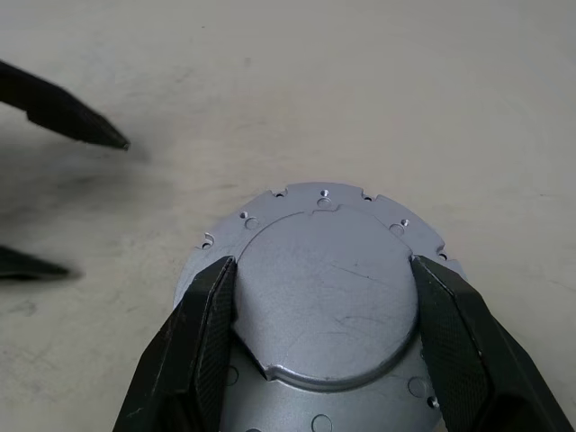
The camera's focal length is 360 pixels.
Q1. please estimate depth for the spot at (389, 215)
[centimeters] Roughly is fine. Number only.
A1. 12

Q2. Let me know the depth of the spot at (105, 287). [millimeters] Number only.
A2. 130

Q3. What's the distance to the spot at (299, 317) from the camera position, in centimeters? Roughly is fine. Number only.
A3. 9

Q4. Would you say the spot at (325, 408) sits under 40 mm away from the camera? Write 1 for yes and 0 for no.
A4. 0

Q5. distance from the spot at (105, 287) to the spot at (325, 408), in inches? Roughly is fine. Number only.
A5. 4

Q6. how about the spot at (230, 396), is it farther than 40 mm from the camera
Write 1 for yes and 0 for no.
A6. 1

